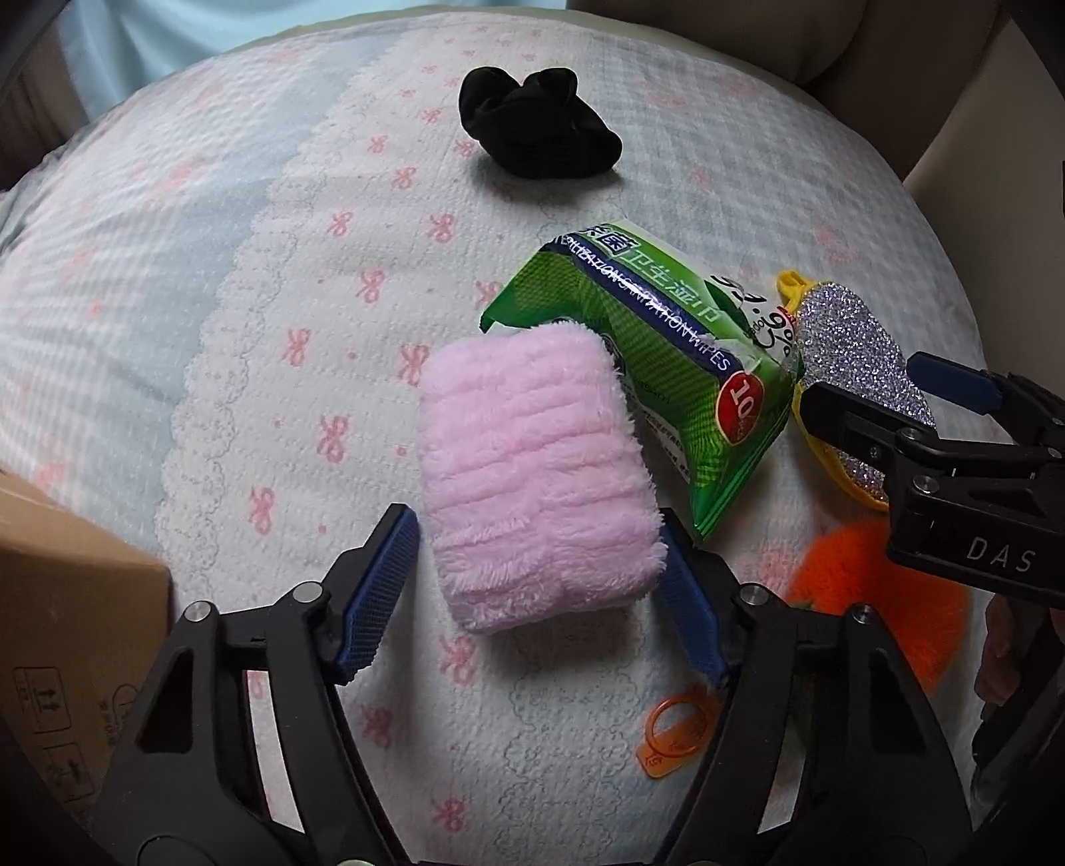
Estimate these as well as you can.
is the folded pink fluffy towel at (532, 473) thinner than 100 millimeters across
yep
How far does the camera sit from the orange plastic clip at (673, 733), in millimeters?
Somewhere near 96 millimeters.
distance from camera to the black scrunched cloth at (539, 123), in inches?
Estimated at 6 inches.
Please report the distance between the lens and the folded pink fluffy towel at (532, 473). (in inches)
3 inches.
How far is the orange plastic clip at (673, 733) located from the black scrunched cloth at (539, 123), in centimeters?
Estimated: 24 centimeters.
